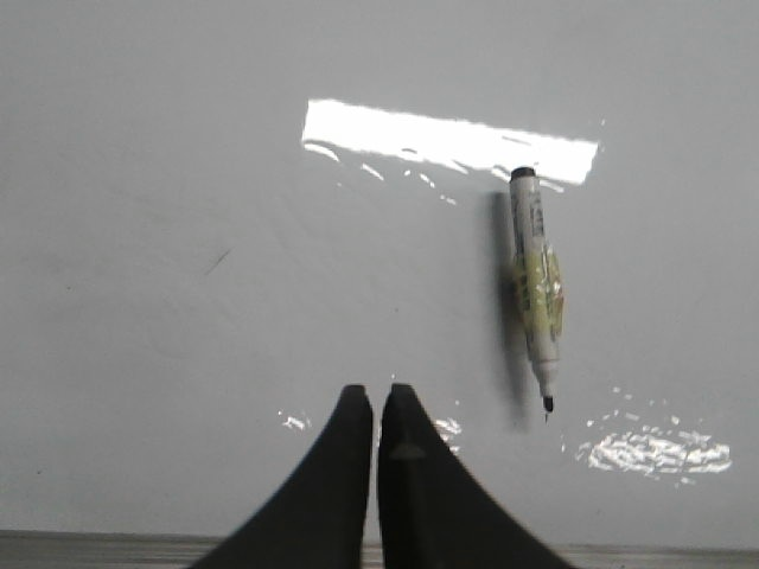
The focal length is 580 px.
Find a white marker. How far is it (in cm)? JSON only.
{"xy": [536, 267], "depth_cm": 30.0}
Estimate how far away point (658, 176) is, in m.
0.358
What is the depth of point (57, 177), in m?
0.281
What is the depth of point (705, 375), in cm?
33.6
